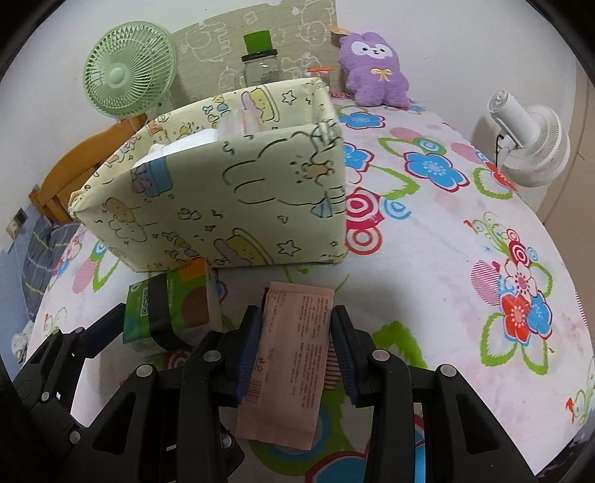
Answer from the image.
Which is the more distant of the pink flat packet at 294,334 and the surface at 140,86? the surface at 140,86
Going by depth from the camera, is the box at 223,208 the nearer one relative to the purple plush toy at 376,71? True or false? true
Estimate the distance from the camera to the tissue pack at 167,308. 12.2cm
Would the surface at 180,315 be farther from the viewpoint than the surface at 258,428? True or false? true
